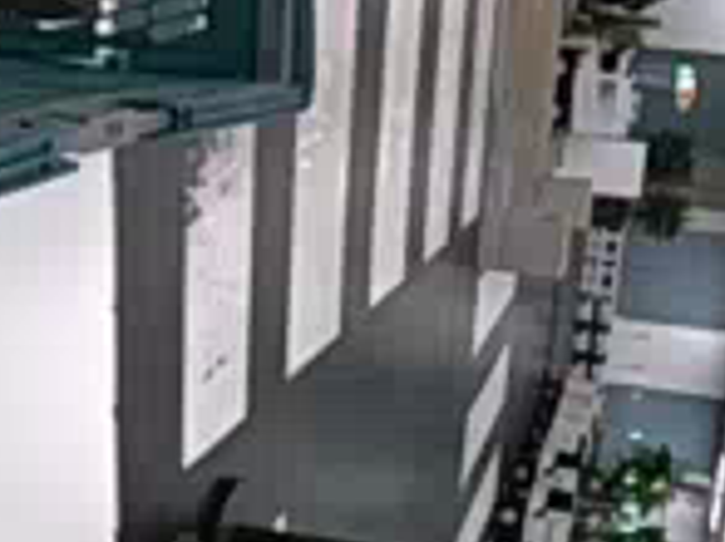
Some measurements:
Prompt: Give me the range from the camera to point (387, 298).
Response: approximately 4.52 metres

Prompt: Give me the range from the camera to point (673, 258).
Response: approximately 12.45 metres

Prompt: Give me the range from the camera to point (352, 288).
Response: approximately 3.99 metres

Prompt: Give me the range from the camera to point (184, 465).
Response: approximately 2.69 metres

